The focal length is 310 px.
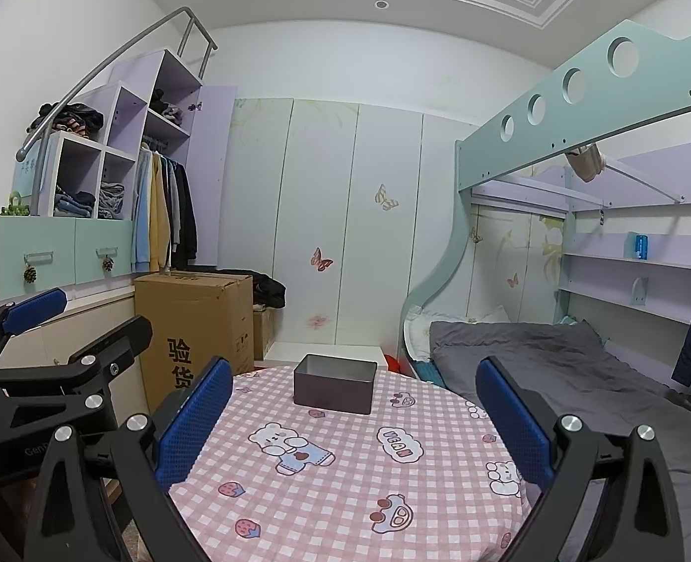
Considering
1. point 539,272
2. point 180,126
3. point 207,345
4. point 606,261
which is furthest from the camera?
point 539,272

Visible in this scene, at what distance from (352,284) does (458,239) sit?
67.2 cm

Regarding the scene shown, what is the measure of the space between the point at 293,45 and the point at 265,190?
103.2 cm

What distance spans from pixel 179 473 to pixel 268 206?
1739 mm

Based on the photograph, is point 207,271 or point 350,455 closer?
point 350,455

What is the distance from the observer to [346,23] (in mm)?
1558

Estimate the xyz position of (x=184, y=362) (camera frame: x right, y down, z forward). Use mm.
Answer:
(-631, 324, 1059)

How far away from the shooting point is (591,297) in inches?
58.92

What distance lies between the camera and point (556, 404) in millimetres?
809

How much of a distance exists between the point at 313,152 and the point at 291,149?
0.447 feet

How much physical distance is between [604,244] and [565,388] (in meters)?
1.050

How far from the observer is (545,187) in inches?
50.75

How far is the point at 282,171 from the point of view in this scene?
166.6cm

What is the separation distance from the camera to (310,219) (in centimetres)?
170.6

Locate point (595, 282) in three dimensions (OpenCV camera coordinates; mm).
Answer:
(1521, 23, 1418)

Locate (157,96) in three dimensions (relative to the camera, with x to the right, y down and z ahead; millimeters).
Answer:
(-1001, -955, 1174)

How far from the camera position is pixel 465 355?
51.38 inches

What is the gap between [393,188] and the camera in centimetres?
169.2

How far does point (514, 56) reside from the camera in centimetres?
159.8

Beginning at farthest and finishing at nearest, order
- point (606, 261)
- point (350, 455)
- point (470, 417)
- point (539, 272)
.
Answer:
point (539, 272)
point (606, 261)
point (470, 417)
point (350, 455)

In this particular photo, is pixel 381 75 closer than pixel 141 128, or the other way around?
pixel 141 128

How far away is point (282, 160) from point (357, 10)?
3.888 feet

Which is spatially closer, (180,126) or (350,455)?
(350,455)
